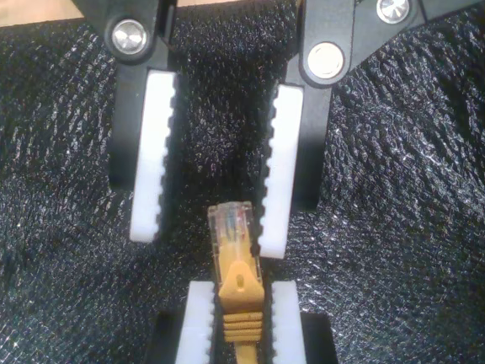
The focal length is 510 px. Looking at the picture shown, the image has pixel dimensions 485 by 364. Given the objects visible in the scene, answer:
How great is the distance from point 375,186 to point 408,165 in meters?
0.034

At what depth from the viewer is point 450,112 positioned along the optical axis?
17.97 inches

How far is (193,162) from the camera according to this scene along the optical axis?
0.456m

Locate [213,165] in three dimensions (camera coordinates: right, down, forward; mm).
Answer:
(-26, -15, 455)

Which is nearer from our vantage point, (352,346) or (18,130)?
(352,346)

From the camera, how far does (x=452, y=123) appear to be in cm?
45.4

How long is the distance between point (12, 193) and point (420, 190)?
35.6cm

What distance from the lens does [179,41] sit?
18.90 inches

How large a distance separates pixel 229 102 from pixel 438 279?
236 mm

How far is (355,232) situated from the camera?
43.7 cm

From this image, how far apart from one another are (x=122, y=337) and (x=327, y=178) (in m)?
0.219

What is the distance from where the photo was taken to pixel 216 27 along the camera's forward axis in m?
0.480

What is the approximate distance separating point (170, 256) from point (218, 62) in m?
0.181

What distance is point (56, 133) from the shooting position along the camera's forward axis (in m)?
0.466

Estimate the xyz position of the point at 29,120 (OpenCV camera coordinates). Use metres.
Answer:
(-0.193, -0.055, 0.469)

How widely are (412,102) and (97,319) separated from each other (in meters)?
0.331

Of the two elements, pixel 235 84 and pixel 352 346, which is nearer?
pixel 352 346

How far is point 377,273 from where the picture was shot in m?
0.430

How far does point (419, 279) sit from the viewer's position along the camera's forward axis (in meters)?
0.428

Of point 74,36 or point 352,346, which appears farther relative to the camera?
point 74,36

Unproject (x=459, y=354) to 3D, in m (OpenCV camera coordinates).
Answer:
(0.175, 0.139, 0.414)
